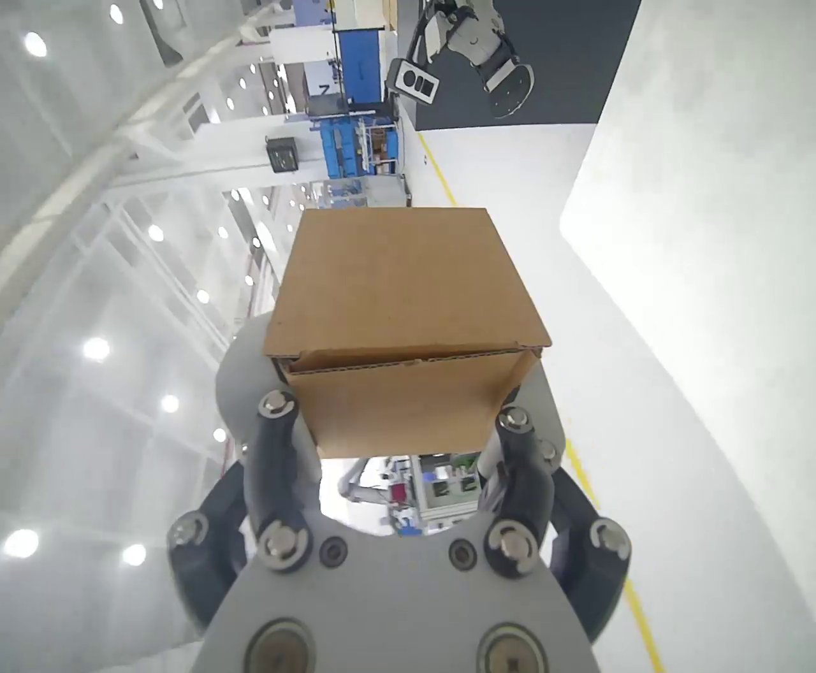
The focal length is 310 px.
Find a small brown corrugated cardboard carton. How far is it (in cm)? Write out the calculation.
Pixel: (406, 325)
Edges: (267, 335), (543, 325)
Size in pixels = sqrt((543 - 267)^2 + (335 - 325)^2) = 276 px
Physical size: about 8.2 cm
Depth = focal length * physical size / size in pixels = 310 * 8.2 / 276 = 9.2 cm
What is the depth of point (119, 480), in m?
4.738
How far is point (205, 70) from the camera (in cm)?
586.6
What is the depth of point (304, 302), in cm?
9.5
